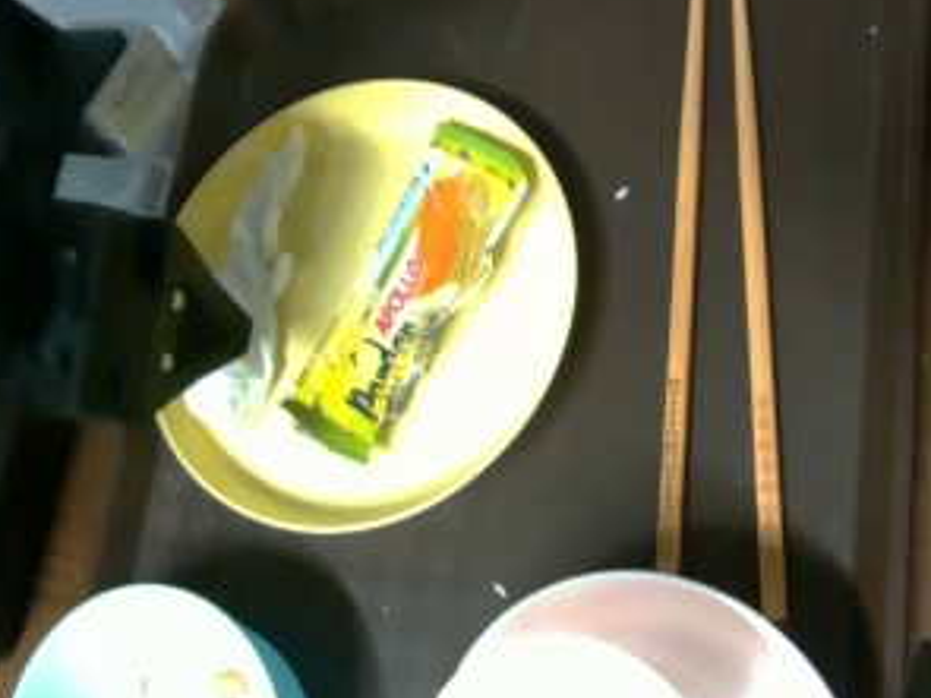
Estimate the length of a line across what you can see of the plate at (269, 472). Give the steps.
Physical size ≈ 18.2 cm
Edge pixels: (348, 530), (397, 81)
Apparent size = √((397 - 348)² + (530 - 81)²) = 452 px
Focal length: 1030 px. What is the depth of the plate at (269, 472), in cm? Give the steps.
Distance from the camera = focal length · physical size / apparent size = 1030 · 18.2 / 452 = 41.5 cm
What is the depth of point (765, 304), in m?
0.348
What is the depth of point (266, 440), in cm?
41.6
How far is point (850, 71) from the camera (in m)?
0.360
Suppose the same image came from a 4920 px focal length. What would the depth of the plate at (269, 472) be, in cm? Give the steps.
Distance from the camera = focal length · physical size / apparent size = 4920 · 18.2 / 452 = 198.1 cm
